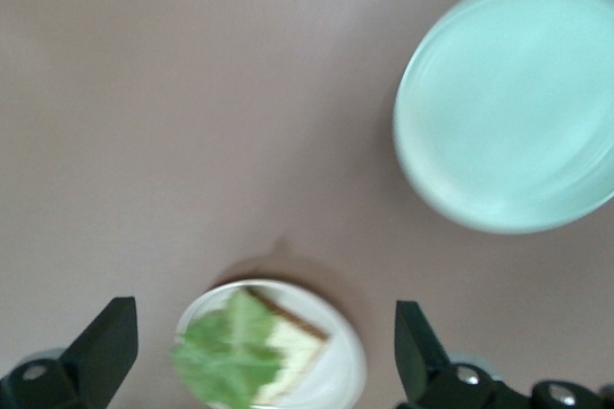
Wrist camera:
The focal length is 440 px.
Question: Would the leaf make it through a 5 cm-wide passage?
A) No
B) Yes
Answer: A

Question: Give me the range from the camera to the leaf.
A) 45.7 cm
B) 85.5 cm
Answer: A

